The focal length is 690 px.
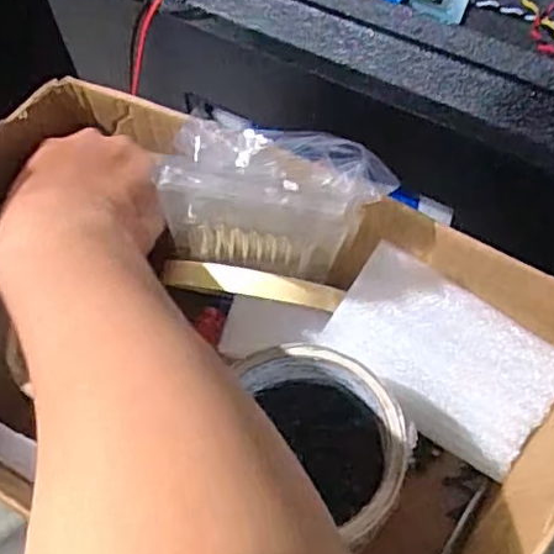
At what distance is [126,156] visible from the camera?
346 millimetres

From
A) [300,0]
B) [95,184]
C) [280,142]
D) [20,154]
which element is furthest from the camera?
[300,0]

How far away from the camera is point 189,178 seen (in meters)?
0.290

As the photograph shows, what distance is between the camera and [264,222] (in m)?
0.296

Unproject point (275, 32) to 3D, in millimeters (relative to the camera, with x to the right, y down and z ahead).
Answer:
(0, -152, 438)

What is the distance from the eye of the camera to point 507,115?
0.397 metres

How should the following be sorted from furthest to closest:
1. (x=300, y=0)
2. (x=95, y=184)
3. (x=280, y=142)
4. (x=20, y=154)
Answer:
(x=300, y=0), (x=20, y=154), (x=95, y=184), (x=280, y=142)

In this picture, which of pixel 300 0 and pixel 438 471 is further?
pixel 300 0

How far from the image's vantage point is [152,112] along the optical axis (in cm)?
35.4

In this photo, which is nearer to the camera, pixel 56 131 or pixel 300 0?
pixel 56 131

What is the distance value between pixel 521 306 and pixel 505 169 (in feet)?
0.388

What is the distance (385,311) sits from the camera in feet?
1.097

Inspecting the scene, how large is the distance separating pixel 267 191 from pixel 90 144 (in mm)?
117

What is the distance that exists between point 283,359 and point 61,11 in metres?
0.354

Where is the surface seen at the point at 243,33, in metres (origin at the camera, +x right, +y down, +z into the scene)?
(-0.020, -0.154, 0.447)

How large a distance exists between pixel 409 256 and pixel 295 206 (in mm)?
70

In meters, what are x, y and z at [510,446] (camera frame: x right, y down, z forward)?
(0.114, 0.083, 0.331)

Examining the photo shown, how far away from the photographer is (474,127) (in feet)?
1.334

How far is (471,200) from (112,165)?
0.689ft

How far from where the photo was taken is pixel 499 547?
293mm

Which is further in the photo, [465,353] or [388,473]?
[465,353]

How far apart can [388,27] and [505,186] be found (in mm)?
122

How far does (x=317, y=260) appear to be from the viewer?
1.074 feet
